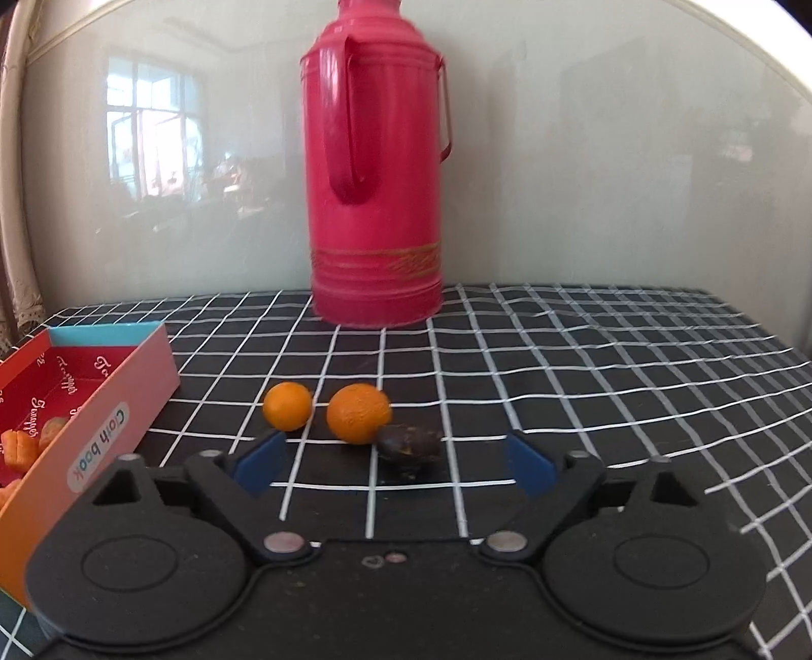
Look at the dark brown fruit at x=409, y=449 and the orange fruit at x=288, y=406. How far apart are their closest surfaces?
5.6 cm
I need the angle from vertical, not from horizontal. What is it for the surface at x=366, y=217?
3 deg
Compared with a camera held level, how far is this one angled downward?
26 deg
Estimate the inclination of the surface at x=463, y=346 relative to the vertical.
90 deg
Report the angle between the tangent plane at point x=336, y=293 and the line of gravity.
7 deg
